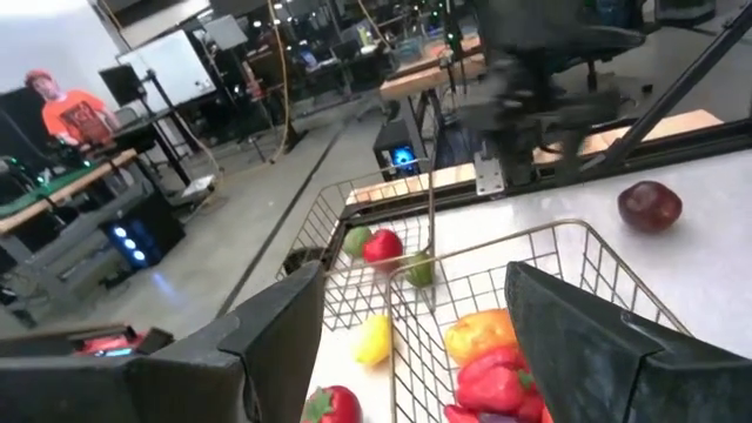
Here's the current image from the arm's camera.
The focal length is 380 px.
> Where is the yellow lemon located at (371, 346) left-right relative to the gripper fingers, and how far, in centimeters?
2.1cm to the left, more or less.
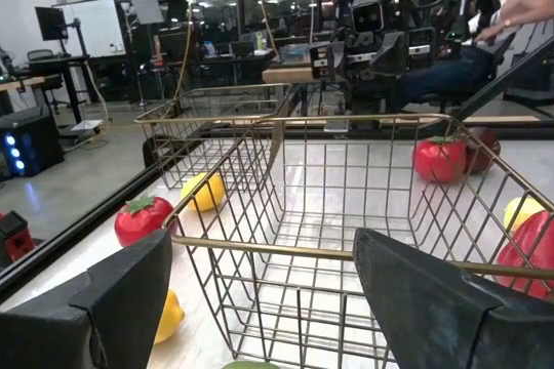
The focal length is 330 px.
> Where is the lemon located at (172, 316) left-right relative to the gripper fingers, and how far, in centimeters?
5.7cm to the left, more or less.
